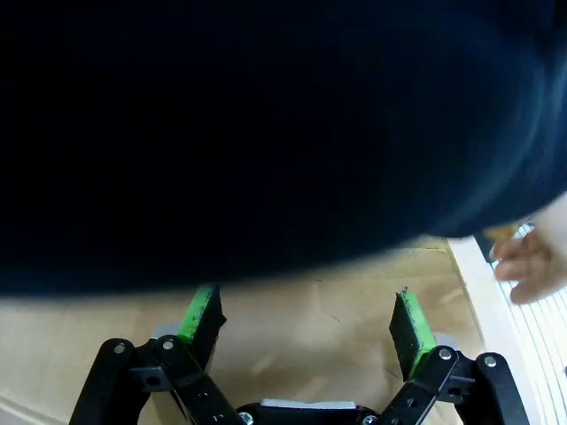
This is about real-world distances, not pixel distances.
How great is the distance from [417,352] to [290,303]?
0.470 feet

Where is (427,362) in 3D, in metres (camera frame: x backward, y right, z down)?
(-0.094, 0.046, 0.045)

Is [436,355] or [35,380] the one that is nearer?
[436,355]

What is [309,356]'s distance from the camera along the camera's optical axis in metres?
0.206

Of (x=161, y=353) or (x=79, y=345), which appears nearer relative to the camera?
(x=161, y=353)

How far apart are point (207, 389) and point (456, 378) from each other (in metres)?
0.081

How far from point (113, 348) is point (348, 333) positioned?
0.162 meters

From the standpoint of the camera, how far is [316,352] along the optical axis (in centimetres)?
20.7

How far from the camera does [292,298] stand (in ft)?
0.800

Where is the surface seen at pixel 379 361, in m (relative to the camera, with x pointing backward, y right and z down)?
(-0.201, 0.062, 0.092)

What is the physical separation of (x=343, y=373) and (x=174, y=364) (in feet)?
0.458

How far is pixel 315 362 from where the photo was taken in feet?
0.664

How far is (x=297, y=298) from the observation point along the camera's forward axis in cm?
24.4

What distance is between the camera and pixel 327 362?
20.2 centimetres

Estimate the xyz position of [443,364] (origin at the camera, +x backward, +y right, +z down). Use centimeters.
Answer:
(-9.2, 5.1, 4.5)

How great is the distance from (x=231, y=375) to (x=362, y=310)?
0.105 meters

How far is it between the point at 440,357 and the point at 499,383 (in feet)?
0.077

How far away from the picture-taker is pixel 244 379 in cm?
19.4

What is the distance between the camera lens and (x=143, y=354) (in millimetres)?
98

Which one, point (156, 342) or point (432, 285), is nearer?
point (156, 342)

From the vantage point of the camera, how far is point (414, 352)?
0.111 meters
